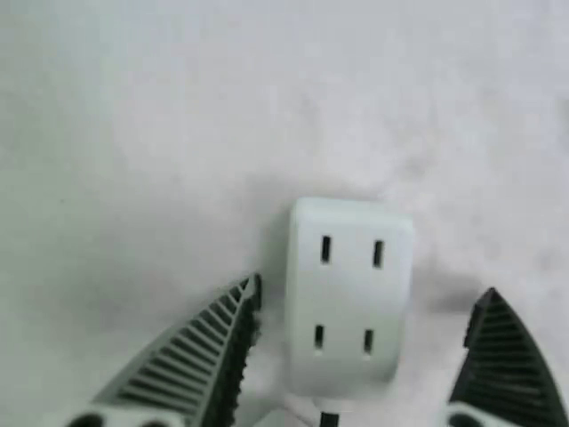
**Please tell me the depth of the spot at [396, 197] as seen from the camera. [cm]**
12.5cm

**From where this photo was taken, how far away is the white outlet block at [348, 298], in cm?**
11.4cm

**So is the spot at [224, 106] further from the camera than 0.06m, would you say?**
yes

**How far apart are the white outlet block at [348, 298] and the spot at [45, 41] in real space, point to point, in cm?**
11.2cm

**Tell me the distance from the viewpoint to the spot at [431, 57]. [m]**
0.111m

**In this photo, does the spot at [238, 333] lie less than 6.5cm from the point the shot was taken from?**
no

